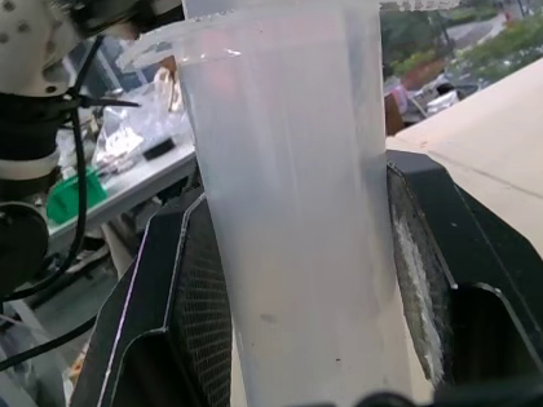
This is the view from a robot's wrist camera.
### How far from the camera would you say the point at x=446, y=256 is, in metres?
Around 0.06 metres.

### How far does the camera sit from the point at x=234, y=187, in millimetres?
Around 83 millimetres.

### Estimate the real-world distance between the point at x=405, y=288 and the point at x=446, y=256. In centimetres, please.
I get 2 centimetres.

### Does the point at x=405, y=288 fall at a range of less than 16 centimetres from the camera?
yes

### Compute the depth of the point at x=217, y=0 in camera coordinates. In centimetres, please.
The camera is 8 centimetres from the point at x=217, y=0.

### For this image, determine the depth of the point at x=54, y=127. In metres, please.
The point at x=54, y=127 sits about 0.30 metres away.

